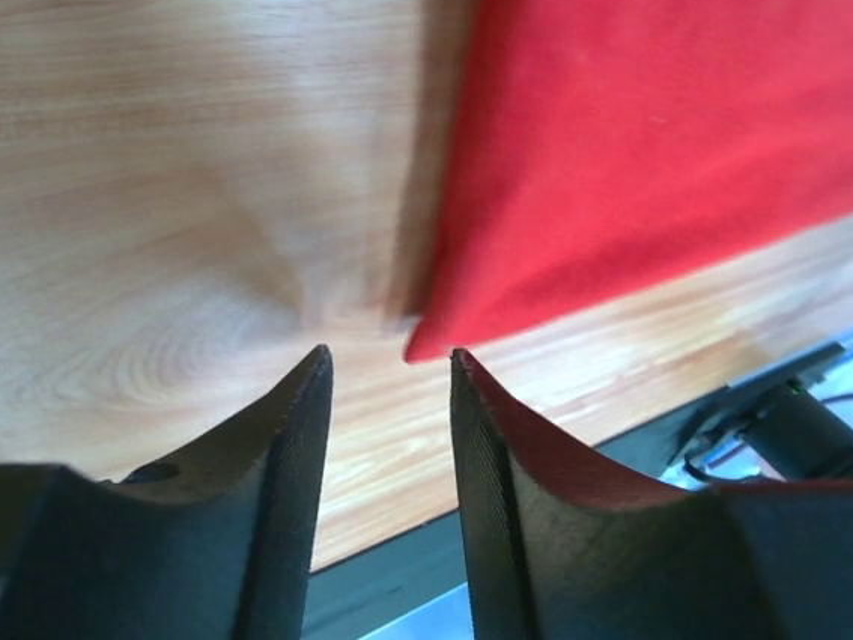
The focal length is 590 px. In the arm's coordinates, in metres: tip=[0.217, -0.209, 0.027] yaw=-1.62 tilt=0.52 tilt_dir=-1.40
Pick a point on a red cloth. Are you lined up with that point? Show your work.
Red cloth: pixel (662, 113)
Where the gripper would land: (354, 313)
Error right in the picture ≈ 0.089 m
Error up in the picture ≈ 0.043 m
Picture right, in the arm's axes = (cos(yaw), sin(yaw)) = (cos(-1.62), sin(-1.62)) = (-0.049, -0.999)
Picture up, in the arm's axes = (-sin(yaw), cos(yaw)) = (0.999, -0.049)
Move = error right × picture right + error up × picture up = 0.089 × (-0.049, -0.999) + 0.043 × (0.999, -0.049) = (0.039, -0.091) m
Goal = tip + move = (0.217, -0.209) + (0.039, -0.091) = (0.256, -0.300) m
Distance to move = √(0.039² + (-0.091)²) = 0.099 m
Lined up (within 0.02 m)? 0.099 ≥ 0.02, so no
